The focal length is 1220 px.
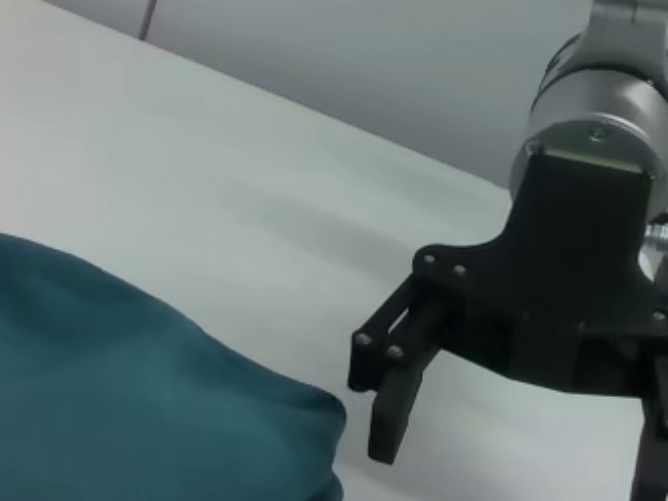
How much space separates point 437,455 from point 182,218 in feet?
0.636

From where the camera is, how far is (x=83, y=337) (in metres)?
0.397

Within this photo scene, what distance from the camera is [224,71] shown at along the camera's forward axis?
2.878 feet

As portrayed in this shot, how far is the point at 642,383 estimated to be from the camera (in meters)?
0.383

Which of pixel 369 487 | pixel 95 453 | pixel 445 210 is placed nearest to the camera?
pixel 95 453

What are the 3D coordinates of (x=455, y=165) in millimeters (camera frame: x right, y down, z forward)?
(87, -61, 875)

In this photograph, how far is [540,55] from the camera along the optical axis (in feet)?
2.761

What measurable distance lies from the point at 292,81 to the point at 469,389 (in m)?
0.391

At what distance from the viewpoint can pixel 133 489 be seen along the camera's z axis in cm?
34.5

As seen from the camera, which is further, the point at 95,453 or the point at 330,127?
the point at 330,127

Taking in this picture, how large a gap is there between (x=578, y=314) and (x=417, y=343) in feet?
0.166

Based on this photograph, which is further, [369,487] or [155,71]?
[155,71]

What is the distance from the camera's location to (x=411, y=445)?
18.76 inches

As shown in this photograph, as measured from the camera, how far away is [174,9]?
0.870 meters

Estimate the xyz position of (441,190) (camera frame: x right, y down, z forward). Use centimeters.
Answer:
(7.0, -3.9, 79.3)

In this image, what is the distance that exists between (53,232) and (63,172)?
7.2 cm

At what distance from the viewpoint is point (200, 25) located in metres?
0.872

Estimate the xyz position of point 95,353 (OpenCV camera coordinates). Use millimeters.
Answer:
(-76, 33, 393)

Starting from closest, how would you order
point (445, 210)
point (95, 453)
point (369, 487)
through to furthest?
point (95, 453)
point (369, 487)
point (445, 210)

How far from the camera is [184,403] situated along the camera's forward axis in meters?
0.388

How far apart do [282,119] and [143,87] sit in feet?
0.316

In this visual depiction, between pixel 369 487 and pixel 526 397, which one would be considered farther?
pixel 526 397

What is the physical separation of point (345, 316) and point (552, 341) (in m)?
0.198
